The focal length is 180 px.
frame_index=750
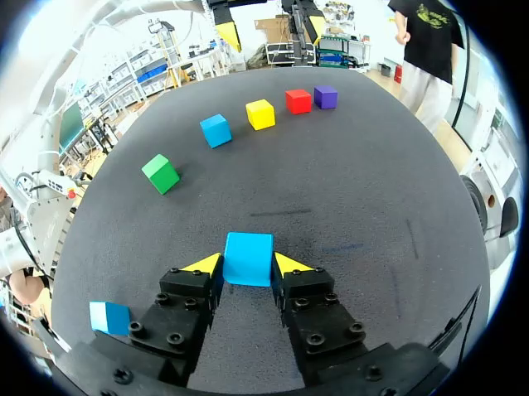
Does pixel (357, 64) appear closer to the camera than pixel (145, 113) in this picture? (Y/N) N.
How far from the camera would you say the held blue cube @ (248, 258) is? It's roughly 10.0 centimetres from the lens.
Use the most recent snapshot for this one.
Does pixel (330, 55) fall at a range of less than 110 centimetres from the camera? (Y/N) N.
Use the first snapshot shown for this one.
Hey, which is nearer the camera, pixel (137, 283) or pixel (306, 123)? Looks like pixel (137, 283).
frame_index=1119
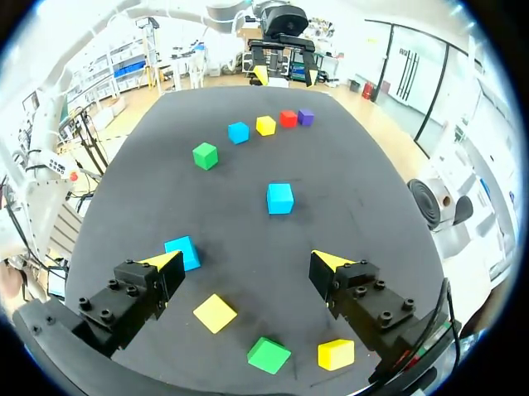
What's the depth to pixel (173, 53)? 150.3 centimetres or so.
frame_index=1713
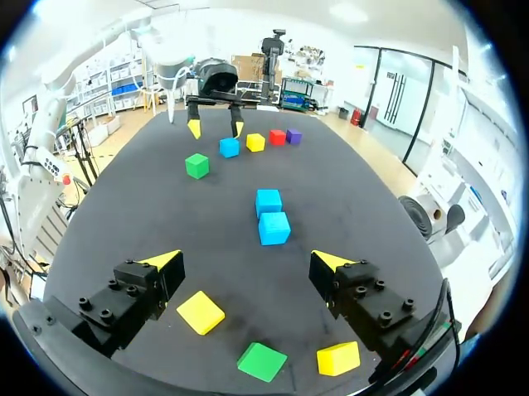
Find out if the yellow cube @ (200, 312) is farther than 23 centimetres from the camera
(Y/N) N.
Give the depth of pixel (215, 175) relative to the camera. About 30.1 centimetres from the camera.
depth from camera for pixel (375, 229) Pixel (375, 229) sits about 25.7 centimetres away.
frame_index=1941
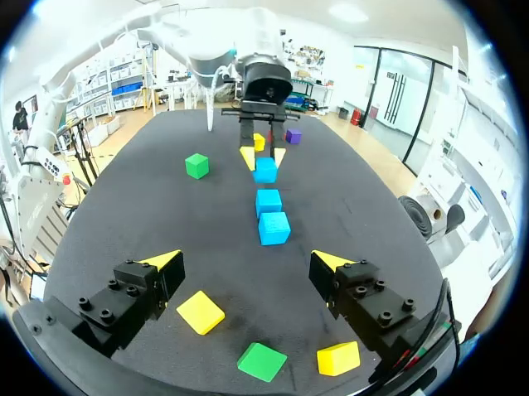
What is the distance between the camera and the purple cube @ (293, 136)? It's roughly 43.0 centimetres from the lens.
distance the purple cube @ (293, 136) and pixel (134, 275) About 44.3 centimetres apart.
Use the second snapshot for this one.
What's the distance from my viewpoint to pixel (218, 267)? The depth is 19.0 centimetres.
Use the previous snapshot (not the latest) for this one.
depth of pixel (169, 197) Close to 24.5 centimetres.
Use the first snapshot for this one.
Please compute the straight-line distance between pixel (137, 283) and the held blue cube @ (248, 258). Just about 12.0 centimetres.
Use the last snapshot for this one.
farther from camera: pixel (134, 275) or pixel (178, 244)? That's pixel (178, 244).
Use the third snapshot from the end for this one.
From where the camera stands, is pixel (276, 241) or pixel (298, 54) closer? Pixel (276, 241), by the look of it.
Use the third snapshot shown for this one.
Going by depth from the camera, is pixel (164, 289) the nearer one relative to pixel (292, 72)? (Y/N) Y.
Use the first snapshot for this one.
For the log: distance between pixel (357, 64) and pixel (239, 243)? Around 460.6 centimetres, point to point.
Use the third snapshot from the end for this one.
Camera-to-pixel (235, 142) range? Roughly 32.8 centimetres from the viewpoint.
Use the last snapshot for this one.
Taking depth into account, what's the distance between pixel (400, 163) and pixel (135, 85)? Best guess: 609.1 centimetres.
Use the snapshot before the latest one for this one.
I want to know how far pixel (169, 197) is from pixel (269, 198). I'd say 15.5 centimetres.
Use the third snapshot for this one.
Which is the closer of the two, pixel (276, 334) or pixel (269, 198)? Pixel (276, 334), I think.
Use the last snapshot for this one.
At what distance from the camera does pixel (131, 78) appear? 259.6 centimetres or so.
